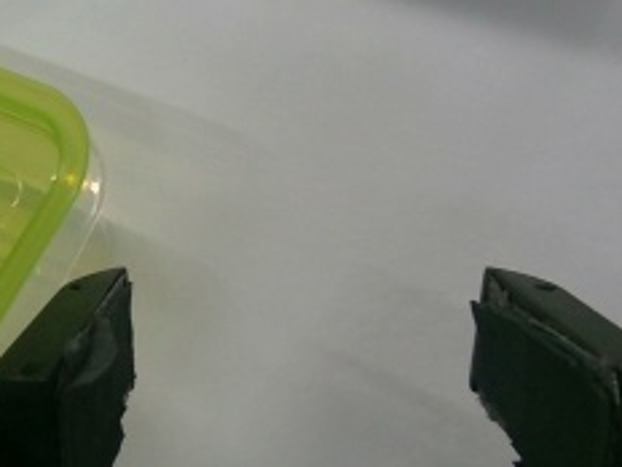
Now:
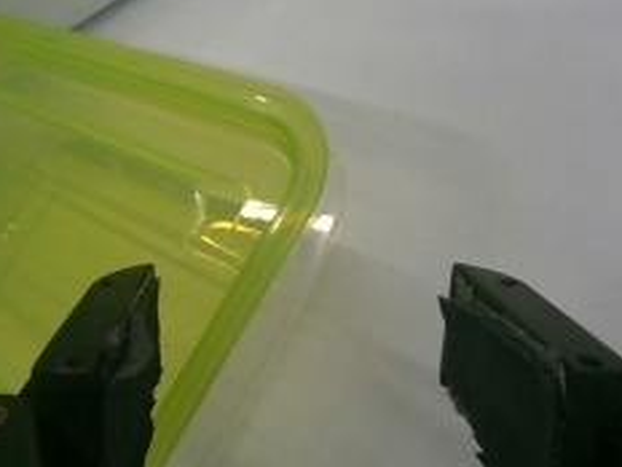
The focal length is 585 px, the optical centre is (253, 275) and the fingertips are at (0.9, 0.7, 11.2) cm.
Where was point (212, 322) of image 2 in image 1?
out of view
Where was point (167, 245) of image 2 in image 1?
out of view
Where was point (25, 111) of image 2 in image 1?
out of view
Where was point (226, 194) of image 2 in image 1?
[1, 177]
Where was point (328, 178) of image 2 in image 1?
[90, 163]
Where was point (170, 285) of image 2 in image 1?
out of view
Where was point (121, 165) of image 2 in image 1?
out of view
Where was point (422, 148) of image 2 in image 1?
[180, 134]
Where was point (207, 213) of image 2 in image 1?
out of view
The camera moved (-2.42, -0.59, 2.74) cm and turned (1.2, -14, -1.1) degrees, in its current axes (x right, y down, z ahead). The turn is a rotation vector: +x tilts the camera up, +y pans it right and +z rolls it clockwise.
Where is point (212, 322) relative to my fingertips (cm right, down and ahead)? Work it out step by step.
In image 1: out of view, so can't triangulate
Depth by eye ≈ 14.0 cm
Right of the camera = (x − centre x) × depth / focal length = (212 − 253) × 14.0 / 585 = -1.0 cm
Down from the camera = (y − centre y) × depth / focal length = (322 − 275) × 14.0 / 585 = 1.1 cm
From the fingertips = (right, down, depth) − fingertips = (-1.0, 1.1, 14.0) − (0.9, 0.7, 11.2) = (-1.9, 0.4, 2.8) cm
Would the fingertips close on that exact spot? no
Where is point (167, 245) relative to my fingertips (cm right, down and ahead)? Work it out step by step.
In image 1: out of view, so can't triangulate
Depth by eye ≈ 17.6 cm
Right of the camera = (x − centre x) × depth / focal length = (167 − 253) × 17.6 / 585 = -2.6 cm
Down from the camera = (y − centre y) × depth / focal length = (245 − 275) × 17.6 / 585 = -0.9 cm
From the fingertips = (right, down, depth) − fingertips = (-2.6, -0.9, 17.6) − (0.9, 0.7, 11.2) = (-3.5, -1.6, 6.4) cm
Would the fingertips close on that exact spot? no
